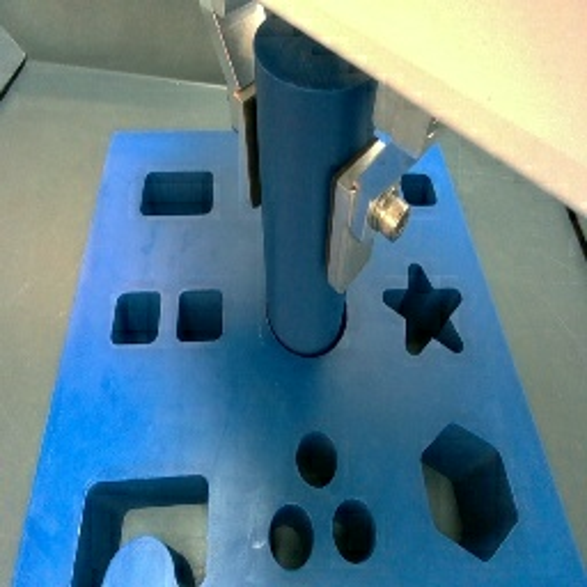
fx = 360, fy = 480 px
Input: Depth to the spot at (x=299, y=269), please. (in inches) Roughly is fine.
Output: 6 inches
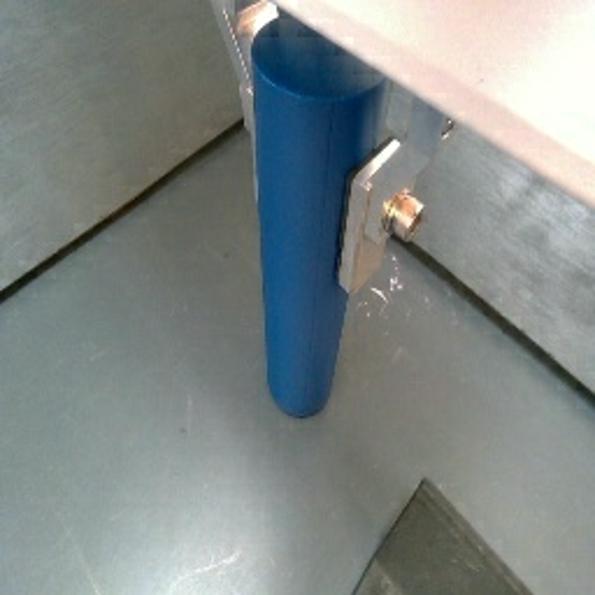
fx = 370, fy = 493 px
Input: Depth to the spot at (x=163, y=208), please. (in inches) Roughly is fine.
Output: 11 inches
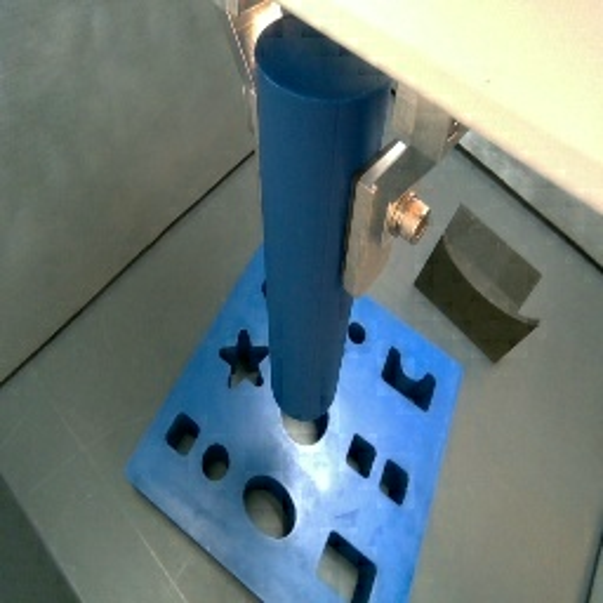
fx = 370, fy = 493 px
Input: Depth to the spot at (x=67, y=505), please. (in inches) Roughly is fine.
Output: 12 inches
